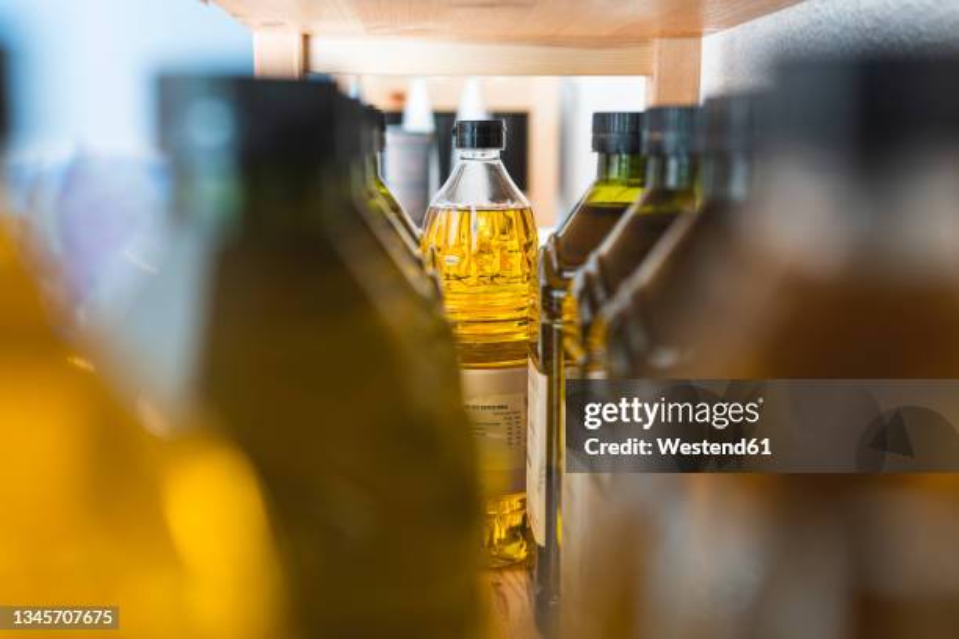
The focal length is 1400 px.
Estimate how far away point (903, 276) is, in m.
0.603
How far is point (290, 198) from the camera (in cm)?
55.1
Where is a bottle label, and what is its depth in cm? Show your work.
Location: (536, 453)
Opposite edges: (531, 359), (536, 544)
Apparent size = √((536 − 531)² + (544 − 359)²) = 185 px
Physical size ≈ 9.3 cm
Distance = focal length × physical size ÷ apparent size = 1400 × 9.3 ÷ 185 = 70.4 cm
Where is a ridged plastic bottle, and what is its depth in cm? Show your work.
Location: (491, 318)
Opposite edges: (472, 121), (510, 563)
Apparent size = √((510 − 472)² + (563 − 121)²) = 444 px
Physical size ≈ 28.5 cm
Distance = focal length × physical size ÷ apparent size = 1400 × 28.5 ÷ 444 = 89.9 cm
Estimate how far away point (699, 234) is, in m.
0.607
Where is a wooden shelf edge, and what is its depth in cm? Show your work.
Location: (472, 58)
Opposite edges: (306, 55), (651, 61)
Apparent size = √((651 − 306)² + (61 − 55)²) = 345 px
Physical size ≈ 22.2 cm
Distance = focal length × physical size ÷ apparent size = 1400 × 22.2 ÷ 345 = 90.1 cm
